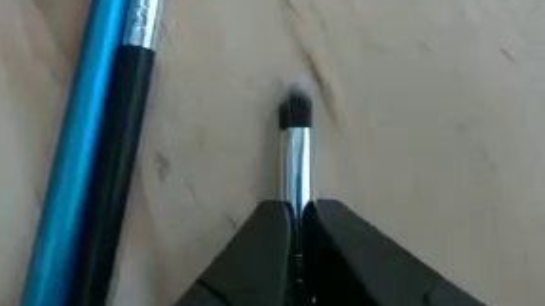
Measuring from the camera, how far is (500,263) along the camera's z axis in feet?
0.352

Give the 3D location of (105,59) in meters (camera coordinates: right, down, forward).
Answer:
(-0.029, -0.016, 0.106)

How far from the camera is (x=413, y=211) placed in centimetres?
10.8

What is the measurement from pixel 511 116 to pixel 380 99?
0.92 inches

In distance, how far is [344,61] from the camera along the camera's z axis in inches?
4.39

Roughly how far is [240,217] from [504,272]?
4.6 centimetres

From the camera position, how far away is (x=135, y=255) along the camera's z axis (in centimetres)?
10.5

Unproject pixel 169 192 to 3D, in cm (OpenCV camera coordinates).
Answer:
(-1.8, 0.7, 10.7)

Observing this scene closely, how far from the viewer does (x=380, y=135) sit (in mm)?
110

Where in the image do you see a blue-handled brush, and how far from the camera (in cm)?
[95, 118], 10.5 cm

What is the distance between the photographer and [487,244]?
0.108 m

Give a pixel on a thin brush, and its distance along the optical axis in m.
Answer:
(295,154), 0.106 m

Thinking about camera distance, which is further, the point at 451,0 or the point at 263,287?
the point at 451,0

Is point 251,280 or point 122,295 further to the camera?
point 122,295

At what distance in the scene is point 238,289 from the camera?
0.074 metres

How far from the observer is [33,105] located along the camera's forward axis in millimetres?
109

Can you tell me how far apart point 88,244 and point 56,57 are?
3.4 centimetres
